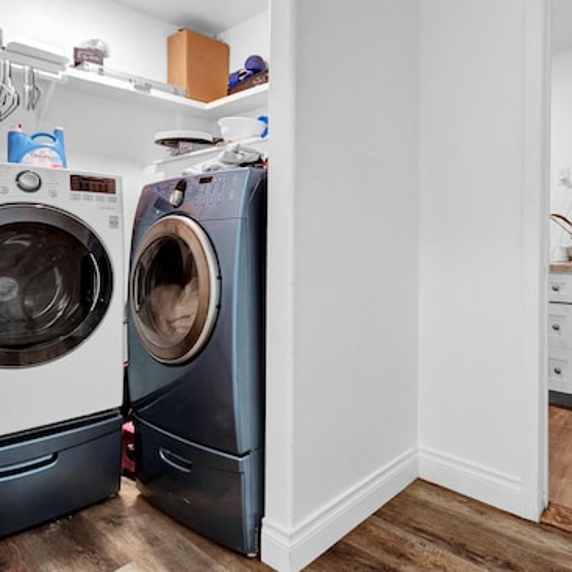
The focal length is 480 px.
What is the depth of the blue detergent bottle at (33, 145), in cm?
185.2
